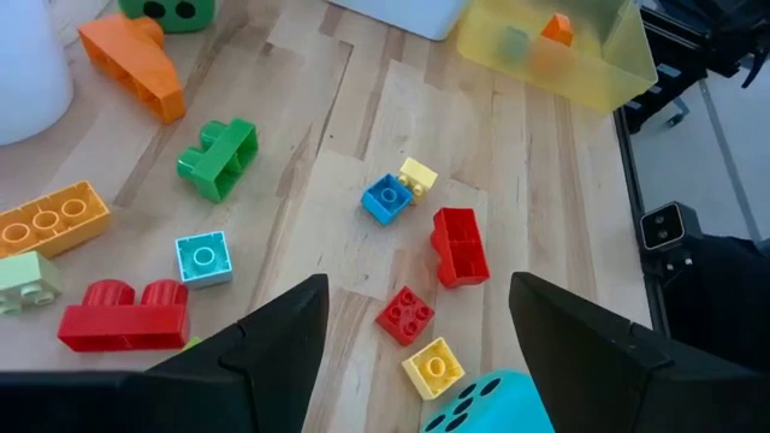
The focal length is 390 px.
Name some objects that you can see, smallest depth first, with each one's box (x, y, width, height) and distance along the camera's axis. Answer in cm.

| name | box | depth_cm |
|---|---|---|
| green toy block | [0, 251, 61, 64] | 22.5 |
| red toy block | [58, 279, 131, 73] | 22.7 |
| blue toy block | [421, 370, 132, 63] | 23.2 |
| yellow toy block | [0, 182, 111, 77] | 25.8 |
| blue toy block | [176, 231, 56, 58] | 27.1 |
| white plastic container | [0, 0, 73, 146] | 27.5 |
| yellow toy block | [402, 337, 62, 64] | 29.0 |
| green toy block | [177, 118, 82, 84] | 29.9 |
| red toy block | [375, 286, 59, 60] | 30.0 |
| orange toy block | [78, 14, 107, 110] | 31.6 |
| red toy block | [431, 208, 59, 81] | 33.4 |
| yellow toy block | [397, 158, 41, 45] | 34.3 |
| blue toy block | [361, 173, 53, 52] | 34.7 |
| orange toy block | [541, 13, 32, 34] | 47.6 |
| yellow plastic bin | [457, 0, 200, 112] | 57.6 |

